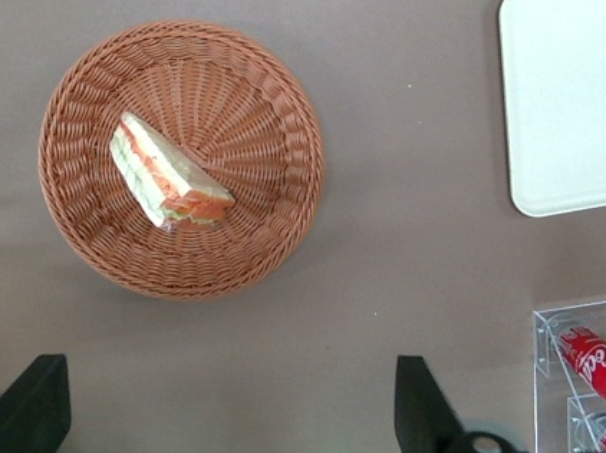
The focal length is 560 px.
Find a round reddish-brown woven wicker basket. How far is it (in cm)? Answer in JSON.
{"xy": [88, 201], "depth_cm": 61.1}
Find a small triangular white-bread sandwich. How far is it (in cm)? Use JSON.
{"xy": [167, 174], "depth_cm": 52.0}
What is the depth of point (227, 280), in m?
0.610
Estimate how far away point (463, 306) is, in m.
0.682
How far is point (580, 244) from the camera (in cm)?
67.1
